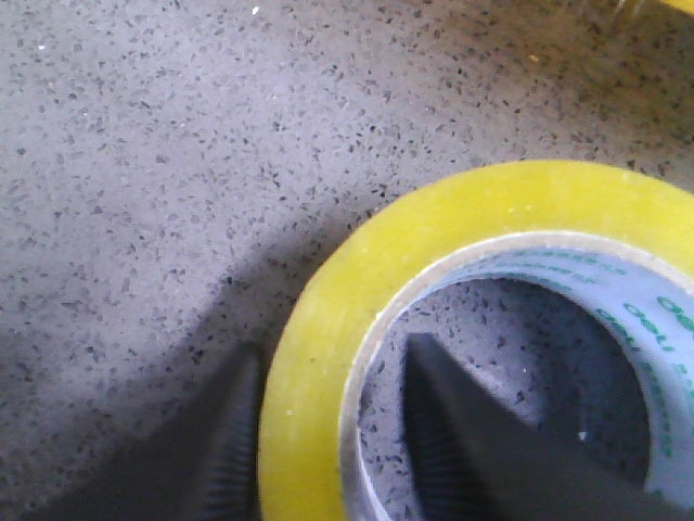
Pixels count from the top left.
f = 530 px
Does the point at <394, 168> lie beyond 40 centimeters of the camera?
Nope

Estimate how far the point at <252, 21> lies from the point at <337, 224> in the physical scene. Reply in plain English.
Roughly 7 centimeters.

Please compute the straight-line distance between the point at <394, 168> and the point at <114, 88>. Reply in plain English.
The distance is about 9 centimeters.

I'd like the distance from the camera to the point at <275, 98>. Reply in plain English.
Looks like 16 centimeters.

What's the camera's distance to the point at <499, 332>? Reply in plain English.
Its depth is about 14 centimeters.

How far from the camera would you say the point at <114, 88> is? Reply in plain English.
16 centimeters, roughly.

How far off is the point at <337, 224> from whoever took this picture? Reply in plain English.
Approximately 15 centimeters.

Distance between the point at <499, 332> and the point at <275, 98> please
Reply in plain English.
Best guess: 9 centimeters.

